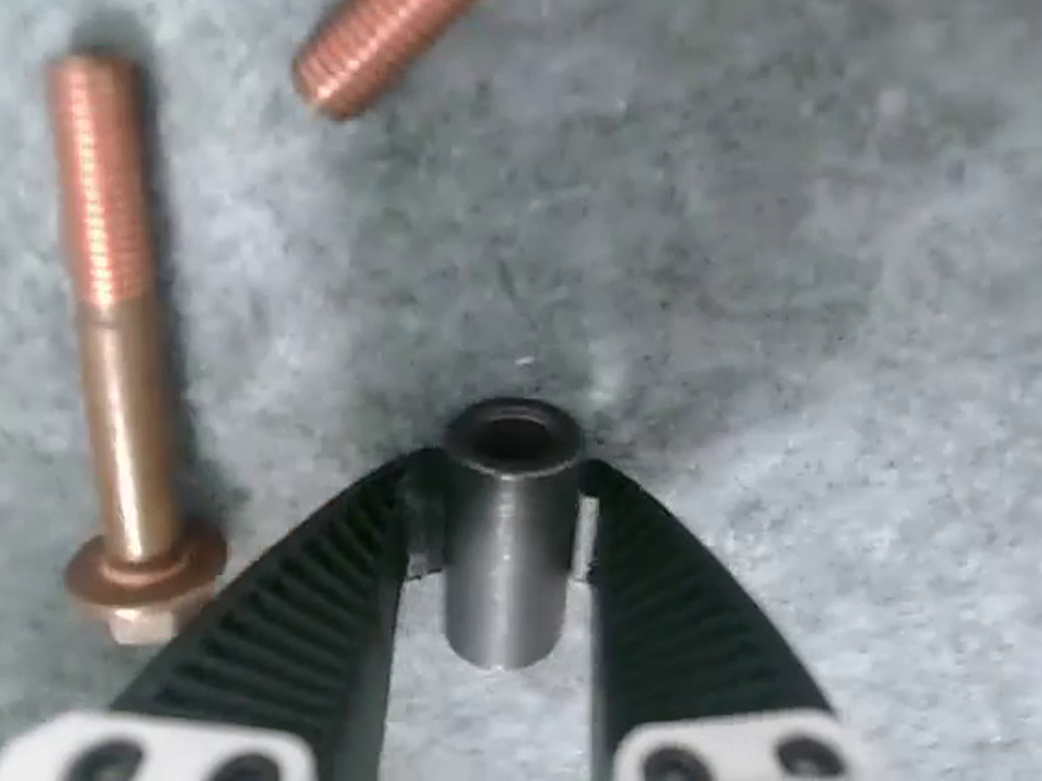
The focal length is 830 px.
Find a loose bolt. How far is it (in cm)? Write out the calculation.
Position in the image: (116, 322)
Edges: (128, 61), (149, 641)
Span in pixels = √((149 - 128)² + (641 - 61)²) = 580 px
Real span ≈ 7.3 cm
Depth = focal length · real span / span in pixels = 830 · 7.3 / 580 = 10.4 cm
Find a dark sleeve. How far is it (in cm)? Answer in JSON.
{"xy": [515, 570], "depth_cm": 10.3}
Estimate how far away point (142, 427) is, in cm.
10.3
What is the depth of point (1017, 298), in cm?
11.0
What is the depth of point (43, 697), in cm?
13.7
